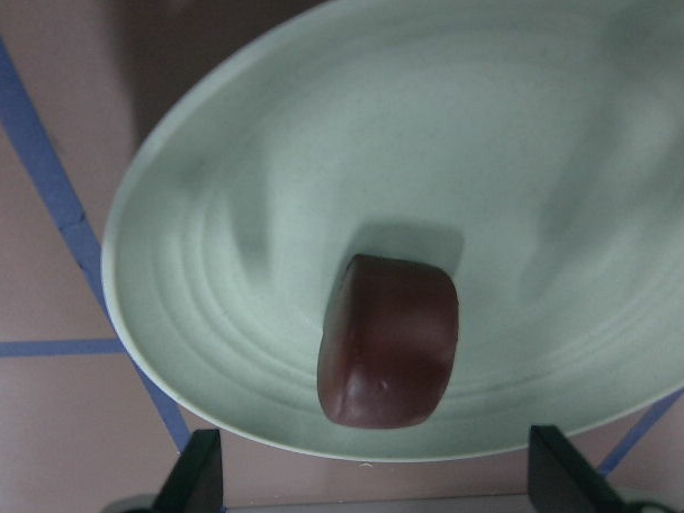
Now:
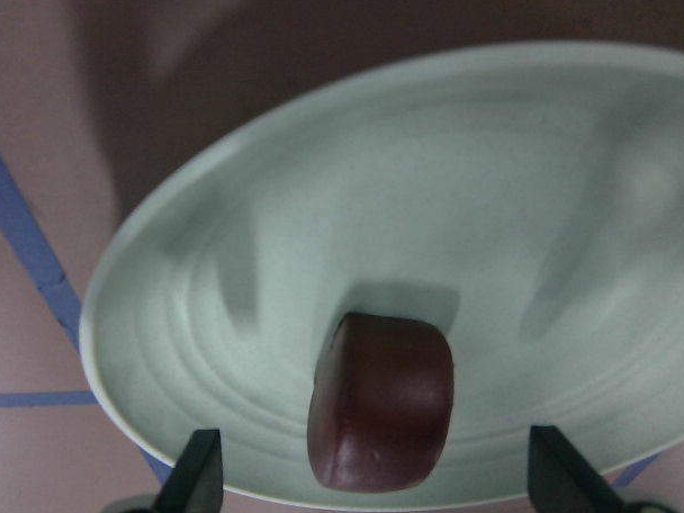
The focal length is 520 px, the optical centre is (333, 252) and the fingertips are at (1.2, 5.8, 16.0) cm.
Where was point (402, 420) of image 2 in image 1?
[409, 354]
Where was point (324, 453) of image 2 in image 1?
[334, 385]
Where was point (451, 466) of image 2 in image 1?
[456, 418]
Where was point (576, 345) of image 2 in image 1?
[578, 292]
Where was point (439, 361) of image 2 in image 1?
[445, 301]
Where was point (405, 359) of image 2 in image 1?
[412, 297]
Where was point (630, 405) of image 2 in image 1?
[632, 353]
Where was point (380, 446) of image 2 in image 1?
[388, 376]
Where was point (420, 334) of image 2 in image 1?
[426, 275]
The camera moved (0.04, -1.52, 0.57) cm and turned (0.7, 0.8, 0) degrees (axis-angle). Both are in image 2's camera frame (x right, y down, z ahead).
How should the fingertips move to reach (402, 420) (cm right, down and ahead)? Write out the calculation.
In image 1: (409, 354)
Lens distortion: small
With the camera's turn undone = (409, 354) rotated by (-0.7, -0.8, 0) degrees = (402, 360)
Parallax in y = 360 − 420 = -60 px
Pixels from centre = 360 − 252 = 108 px
Depth = (focal length × move down − pixels from centre × move ahead) / parallax = (520 × (-1.52) − 108 × 0.57) / (-60) = (-790.4 − 61.56) / (-60) = -851.96 / (-60) = 14.2 cm
Right of the camera = (x − centre x) × depth / focal length = (402 − 333) × 14.2 / 520 = 1.9 cm
Down from the camera = (y − centre y) × depth / focal length = (420 − 252) × 14.2 / 520 = 4.6 cm
From the fingertips = (right, down, depth) − fingertips = (1.9, 4.6, 14.2) − (1.2, 5.8, 16.0) = (0.7, -1.2, -1.8) cm
If I closed now, would that point be between the fingertips? maybe
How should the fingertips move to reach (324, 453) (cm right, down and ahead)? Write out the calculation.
In image 1: (334, 385)
Lens distortion: small
With the camera's turn undone = (334, 385) rotated by (-0.7, -0.8, 0) degrees = (327, 392)
Parallax in y = 392 − 453 = -61 px
Pixels from centre = 392 − 252 = 140 px
Depth = (focal length × move down − pixels from centre × move ahead) / parallax = (520 × (-1.52) − 140 × 0.57) / (-61) = (-790.4 − 79.8) / (-61) = -870.2 / (-61) = 14.3 cm
Right of the camera = (x − centre x) × depth / focal length = (324 − 333) × 14.3 / 520 = -0.2 cm
Down from the camera = (y − centre y) × depth / focal length = (453 − 252) × 14.3 / 520 = 5.5 cm
From the fingertips = (right, down, depth) − fingertips = (-0.2, 5.5, 14.3) − (1.2, 5.8, 16.0) = (-1.4, -0.3, -1.7) cm
If I closed now, would that point be between the fingertips? yes
